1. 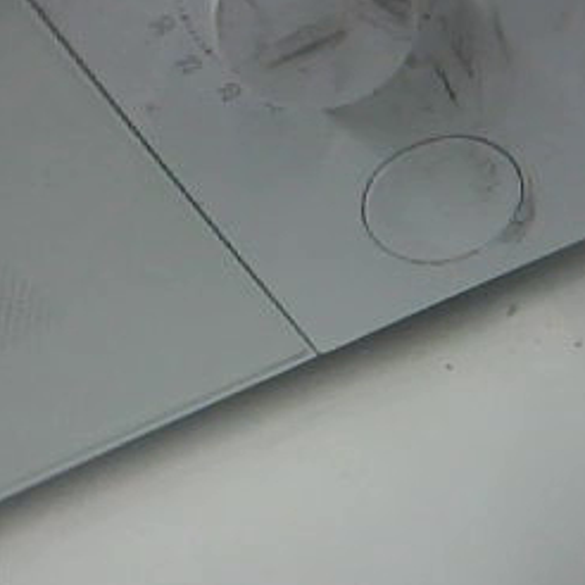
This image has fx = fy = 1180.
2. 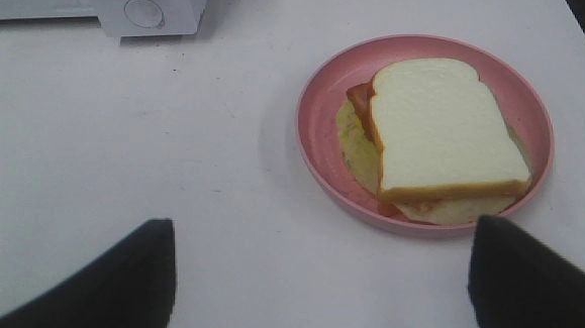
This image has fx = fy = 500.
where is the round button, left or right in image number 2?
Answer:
left
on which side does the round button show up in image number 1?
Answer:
right
